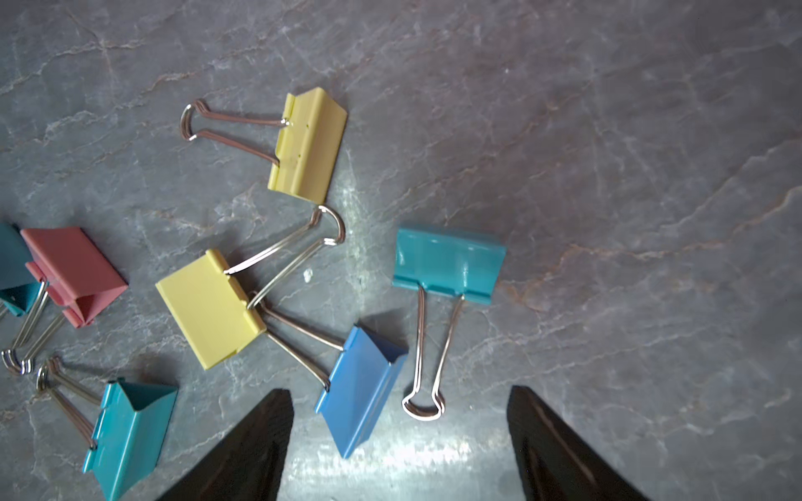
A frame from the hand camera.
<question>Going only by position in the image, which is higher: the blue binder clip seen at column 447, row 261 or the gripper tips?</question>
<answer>The blue binder clip seen at column 447, row 261.</answer>
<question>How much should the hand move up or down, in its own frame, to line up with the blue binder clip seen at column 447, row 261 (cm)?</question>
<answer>Up by 2.2 cm.</answer>
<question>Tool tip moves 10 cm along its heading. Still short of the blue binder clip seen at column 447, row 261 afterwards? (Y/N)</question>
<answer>N.</answer>
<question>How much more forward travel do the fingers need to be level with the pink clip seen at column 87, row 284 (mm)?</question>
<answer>~72 mm.</answer>
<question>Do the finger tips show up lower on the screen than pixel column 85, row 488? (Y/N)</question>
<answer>N.</answer>
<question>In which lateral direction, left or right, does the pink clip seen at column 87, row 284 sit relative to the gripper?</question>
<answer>Left.</answer>
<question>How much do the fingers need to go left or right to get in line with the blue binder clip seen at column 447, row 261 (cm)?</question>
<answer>Right by 2.4 cm.</answer>
